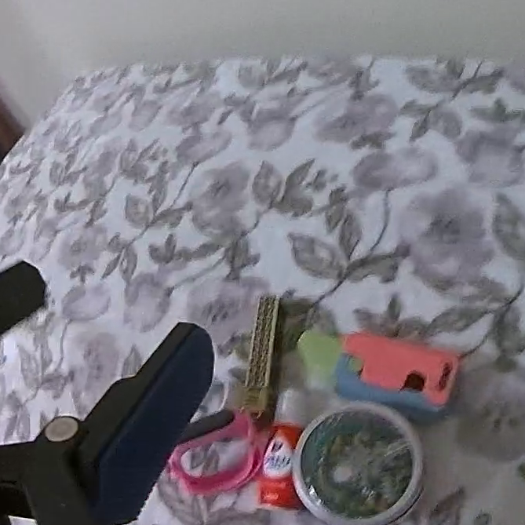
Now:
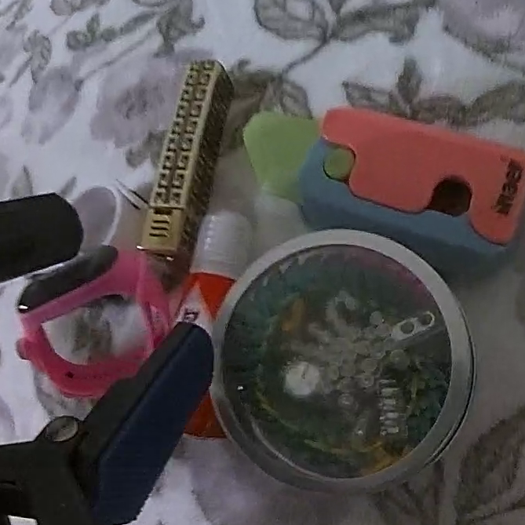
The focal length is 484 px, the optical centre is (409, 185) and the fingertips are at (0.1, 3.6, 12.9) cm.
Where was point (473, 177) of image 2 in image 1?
[426, 371]
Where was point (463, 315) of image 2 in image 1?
[421, 442]
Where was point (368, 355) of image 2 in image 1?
[374, 461]
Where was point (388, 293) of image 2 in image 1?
[384, 432]
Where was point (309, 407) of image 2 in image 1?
[345, 488]
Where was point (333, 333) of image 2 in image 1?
[357, 451]
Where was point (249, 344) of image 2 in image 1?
[313, 460]
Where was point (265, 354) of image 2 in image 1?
[322, 463]
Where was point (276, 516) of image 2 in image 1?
out of view
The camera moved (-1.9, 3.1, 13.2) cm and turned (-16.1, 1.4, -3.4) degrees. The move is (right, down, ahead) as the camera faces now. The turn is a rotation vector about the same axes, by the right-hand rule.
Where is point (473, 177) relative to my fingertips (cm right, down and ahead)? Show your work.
Match in image 1: (426, 371)
Lens distortion: small
Without the rotation = (426, 371) rotated by (16.1, -1.4, 3.4) degrees = (407, 227)
Disparity in x = 407 - 473 = -66 px
Pixels from centre = 407 - 409 = -2 px
Depth = (focal length * move right - pixels from centre * move ahead) / disparity = (484 * (-1.9) - (-2) * 13.2) / (-66) = (-919.6 - (-26.4)) / (-66) = -893.2 / (-66) = 13.5 cm
Right of the camera = (x - centre x) * depth / focal length = (473 - 409) * 13.5 / 484 = 1.8 cm
Down from the camera = (y - centre y) * depth / focal length = (177 - 185) * 13.5 / 484 = -0.2 cm
From the fingertips = (right, down, depth) - fingertips = (1.8, -0.2, 13.5) - (0.1, 3.6, 12.9) = (1.7, -3.8, 0.6) cm
If I closed now, would that point be between the fingertips? no
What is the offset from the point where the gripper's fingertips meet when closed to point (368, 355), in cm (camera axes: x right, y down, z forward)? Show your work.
Match in image 1: (374, 461)
Lens distortion: too large to triangulate
Depth by eye: about 11.7 cm
Right of the camera: about -1.0 cm
Down from the camera: about 4.3 cm
From the fingertips = (right, down, depth) - fingertips = (-1.0, 4.3, 11.7) - (0.1, 3.6, 12.9) = (-1.1, 0.7, -1.2) cm
If I closed now, would that point be between the fingertips? yes
